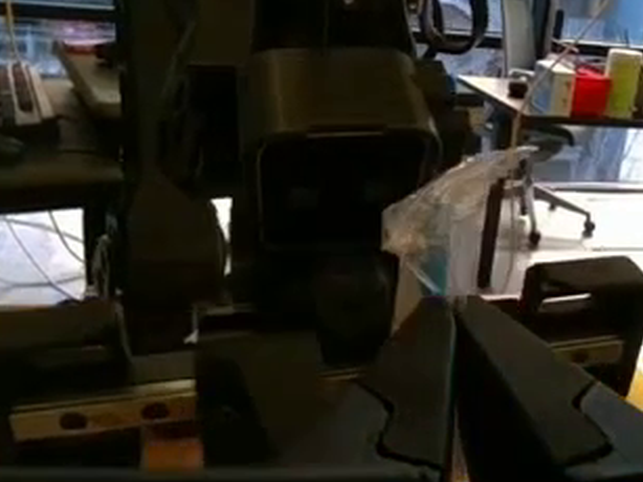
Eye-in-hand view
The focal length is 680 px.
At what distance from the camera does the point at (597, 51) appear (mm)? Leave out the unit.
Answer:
3490
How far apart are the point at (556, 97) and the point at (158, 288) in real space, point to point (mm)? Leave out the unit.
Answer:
1945
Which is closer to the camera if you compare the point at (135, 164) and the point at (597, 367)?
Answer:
point at (597, 367)
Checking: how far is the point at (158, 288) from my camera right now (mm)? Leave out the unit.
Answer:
493
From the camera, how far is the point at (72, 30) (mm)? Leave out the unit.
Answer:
3270
